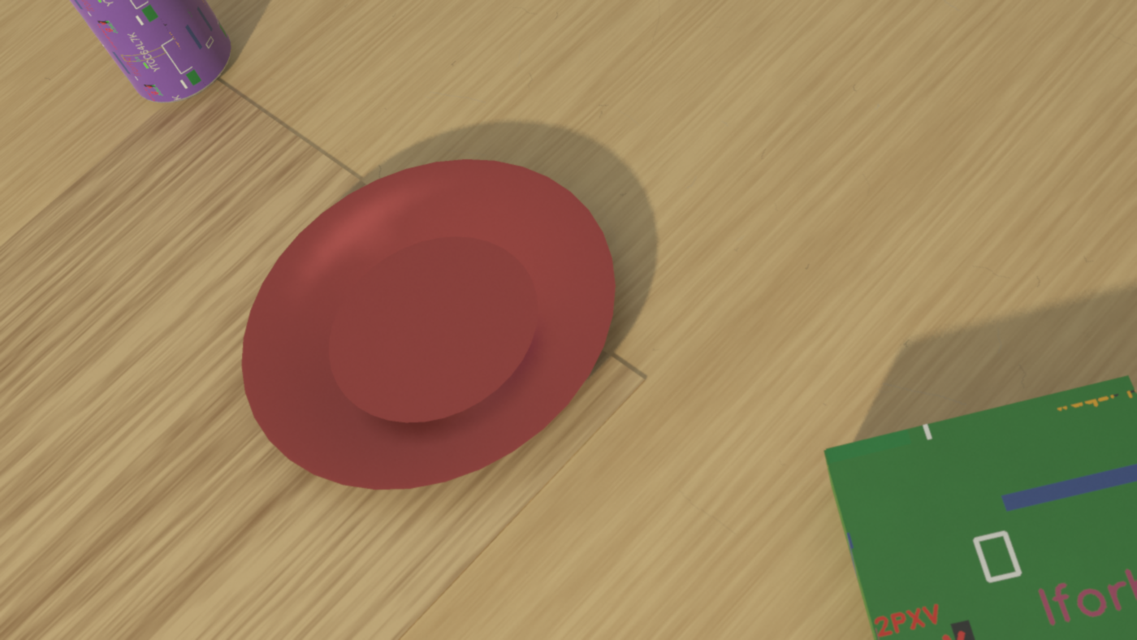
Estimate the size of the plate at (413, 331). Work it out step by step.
True size ≈ 19.5 cm
Opposite edges: (254, 417), (602, 231)
Size in pixels = √((602 - 254)² + (417 - 231)²) = 395 px
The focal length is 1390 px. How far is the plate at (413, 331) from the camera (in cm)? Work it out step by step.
Distance from the camera = focal length · true size / size in pixels = 1390 · 19.5 / 395 = 68.6 cm
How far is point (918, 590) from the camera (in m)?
0.535
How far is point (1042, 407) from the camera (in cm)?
56.4
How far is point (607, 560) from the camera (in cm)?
61.3
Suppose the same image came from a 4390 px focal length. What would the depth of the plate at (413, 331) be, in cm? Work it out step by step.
Distance from the camera = focal length · true size / size in pixels = 4390 · 19.5 / 395 = 216.7 cm
